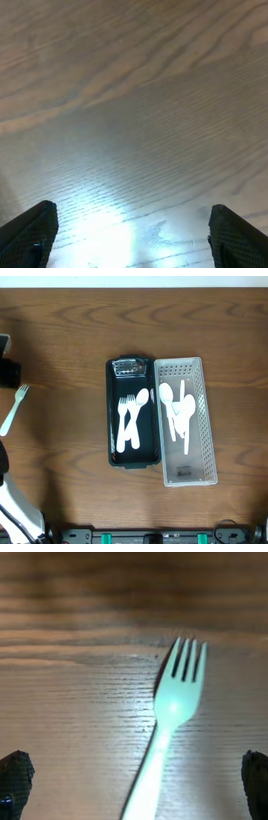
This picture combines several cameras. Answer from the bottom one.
Q: Fingertips to the fork at (169, 714), what's the distance, in millimeters? Tell me briefly.
A: Estimated at 70 millimetres.
